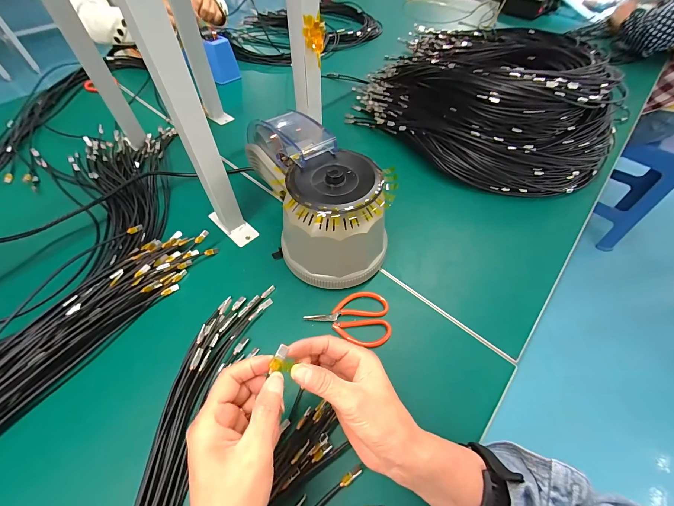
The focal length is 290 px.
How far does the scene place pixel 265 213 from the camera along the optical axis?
506 millimetres

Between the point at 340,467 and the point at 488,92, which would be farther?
the point at 488,92

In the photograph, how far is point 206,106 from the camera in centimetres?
67.5

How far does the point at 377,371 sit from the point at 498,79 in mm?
533

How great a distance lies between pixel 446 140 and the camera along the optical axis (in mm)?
566

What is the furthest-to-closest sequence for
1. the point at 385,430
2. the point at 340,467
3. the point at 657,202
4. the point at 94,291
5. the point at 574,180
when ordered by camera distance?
the point at 657,202, the point at 574,180, the point at 94,291, the point at 340,467, the point at 385,430

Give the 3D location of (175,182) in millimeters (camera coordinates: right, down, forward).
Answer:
(-317, -138, 558)

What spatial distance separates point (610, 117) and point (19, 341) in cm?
96.9

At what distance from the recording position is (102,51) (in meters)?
0.50

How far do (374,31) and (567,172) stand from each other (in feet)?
2.83

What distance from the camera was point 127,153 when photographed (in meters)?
0.59

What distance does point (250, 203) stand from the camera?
1.703 feet

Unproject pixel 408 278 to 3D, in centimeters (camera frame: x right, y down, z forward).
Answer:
(11.1, 3.9, 43.9)

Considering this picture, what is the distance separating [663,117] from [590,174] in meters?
0.87

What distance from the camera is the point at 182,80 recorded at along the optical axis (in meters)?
0.30

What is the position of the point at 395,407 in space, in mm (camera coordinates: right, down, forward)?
(47, 124, 230)

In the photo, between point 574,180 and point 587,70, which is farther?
point 574,180

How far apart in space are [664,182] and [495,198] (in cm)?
124.6

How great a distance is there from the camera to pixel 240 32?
1.02m

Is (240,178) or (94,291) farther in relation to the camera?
(240,178)

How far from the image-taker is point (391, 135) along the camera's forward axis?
2.138 feet

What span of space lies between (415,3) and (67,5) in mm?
1326

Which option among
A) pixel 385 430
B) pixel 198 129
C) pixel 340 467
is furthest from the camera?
pixel 198 129
